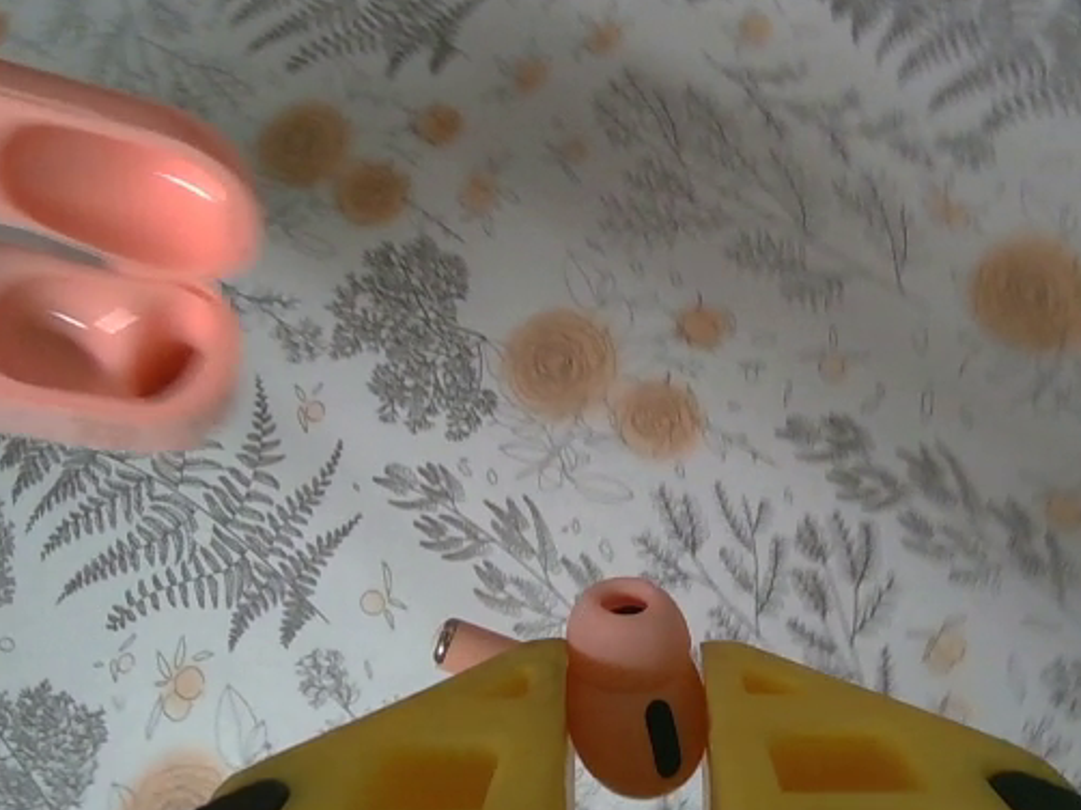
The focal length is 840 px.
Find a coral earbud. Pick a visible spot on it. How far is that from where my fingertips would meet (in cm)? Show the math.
Where the fingertips would meet: pixel (635, 684), depth ≈ 9.3 cm
Coral earbud: pixel (634, 688), depth ≈ 8.2 cm
Forward = object depth − fingertip depth = 8.2 − 9.3 = -1.1 cm
Right of the fingertips ≈ 0.0 cm
Down from the fingertips ≈ -0.4 cm
Distance = √(forward² + right² + down²) = √((-1.1)² + 0.0² + (-0.4)²) = 1.2 cm
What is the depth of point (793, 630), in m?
0.273
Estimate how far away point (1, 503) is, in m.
0.307
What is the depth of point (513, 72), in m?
0.351
